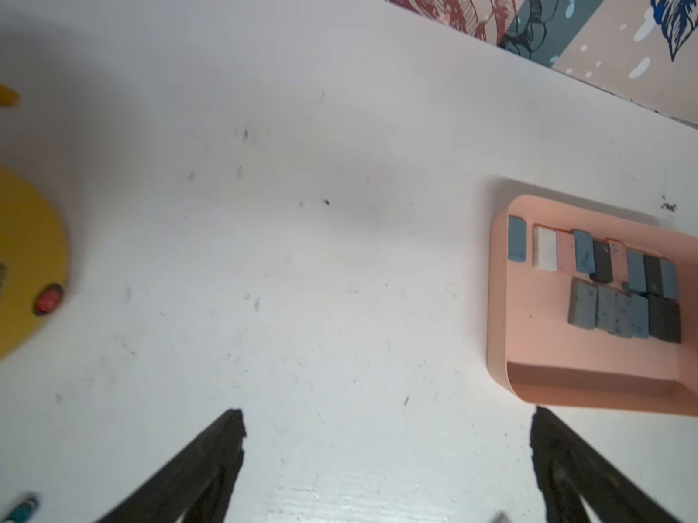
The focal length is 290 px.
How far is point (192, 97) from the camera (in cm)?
28.1
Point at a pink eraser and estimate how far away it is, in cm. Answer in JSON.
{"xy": [565, 240], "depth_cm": 33.7}
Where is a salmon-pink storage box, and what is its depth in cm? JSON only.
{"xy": [559, 364], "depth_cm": 31.5}
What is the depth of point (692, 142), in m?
0.443
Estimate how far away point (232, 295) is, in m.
0.255
